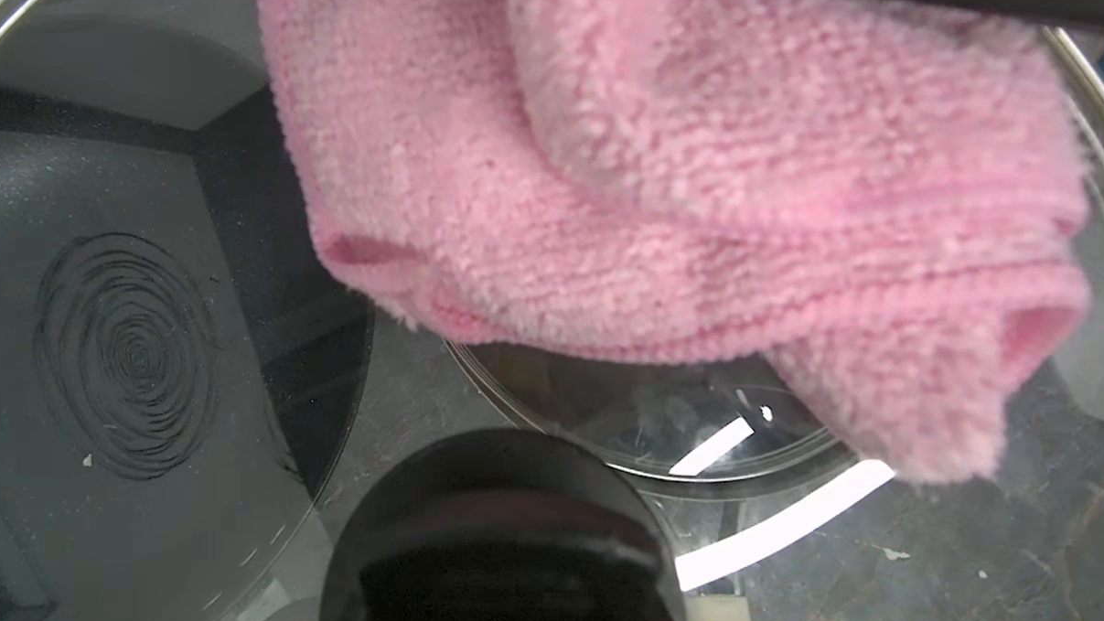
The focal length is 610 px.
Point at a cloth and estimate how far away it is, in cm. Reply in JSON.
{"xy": [626, 155], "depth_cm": 7.2}
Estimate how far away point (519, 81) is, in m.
0.083
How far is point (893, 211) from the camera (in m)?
0.073
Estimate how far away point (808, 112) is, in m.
0.073
